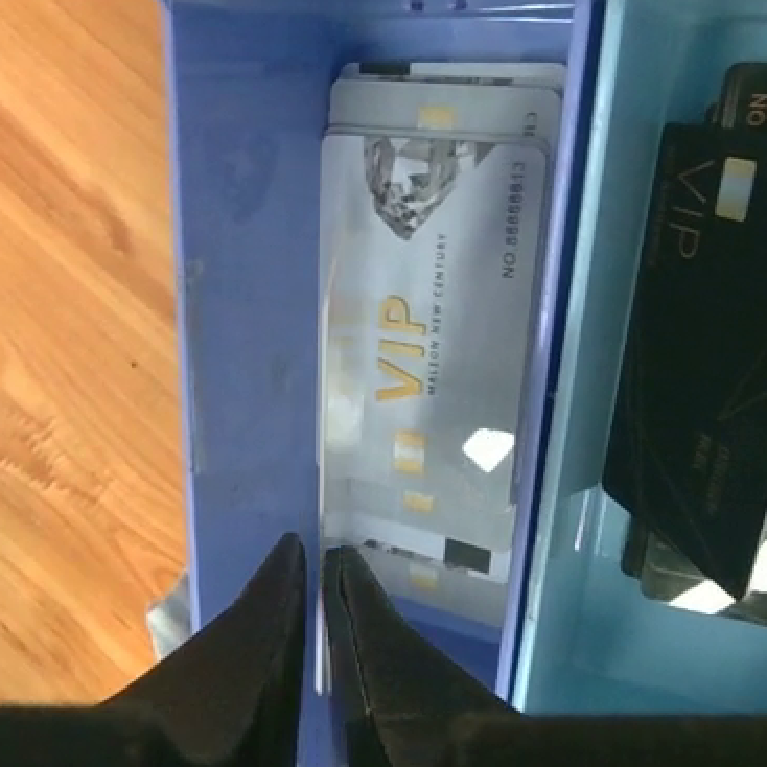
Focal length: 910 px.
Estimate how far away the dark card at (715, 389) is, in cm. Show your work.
True size ≈ 8.4 cm
Opposite edges: (685, 553), (764, 134)
Size in pixels = √((764 − 685)² + (553 − 134)²) = 426 px
Depth = focal length × true size ÷ size in pixels = 910 × 8.4 ÷ 426 = 17.9 cm
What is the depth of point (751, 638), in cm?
21.4
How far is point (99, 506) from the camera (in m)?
0.31
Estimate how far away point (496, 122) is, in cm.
19.2
